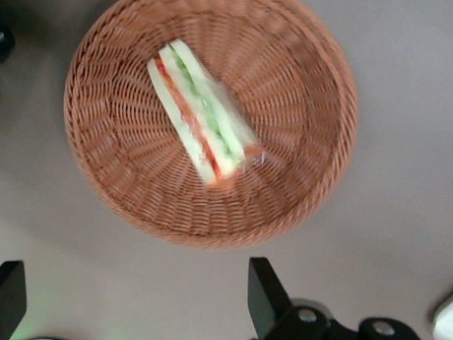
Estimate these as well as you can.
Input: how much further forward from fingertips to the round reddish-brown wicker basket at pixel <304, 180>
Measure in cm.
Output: 24.7 cm
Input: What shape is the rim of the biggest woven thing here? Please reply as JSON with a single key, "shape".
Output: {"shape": "round"}
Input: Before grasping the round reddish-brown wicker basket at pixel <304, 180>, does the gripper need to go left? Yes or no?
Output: no
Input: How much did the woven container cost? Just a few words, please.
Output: Can't tell from the photo.
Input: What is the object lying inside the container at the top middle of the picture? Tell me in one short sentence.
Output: It is a wrapped sandwich.
